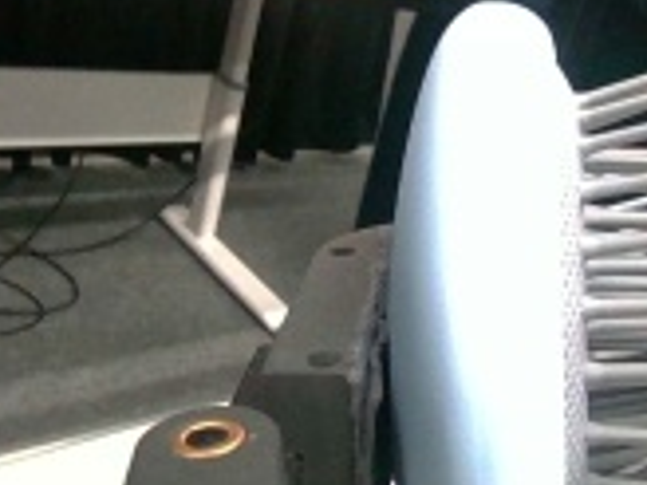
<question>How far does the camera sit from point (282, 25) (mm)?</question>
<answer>2162 mm.</answer>
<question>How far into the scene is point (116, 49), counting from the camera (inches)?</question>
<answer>68.4 in.</answer>
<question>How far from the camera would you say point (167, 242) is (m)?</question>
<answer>1.926 m.</answer>
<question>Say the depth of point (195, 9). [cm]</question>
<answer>178.1 cm.</answer>
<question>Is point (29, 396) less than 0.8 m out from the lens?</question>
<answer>No.</answer>
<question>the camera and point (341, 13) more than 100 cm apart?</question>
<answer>Yes.</answer>
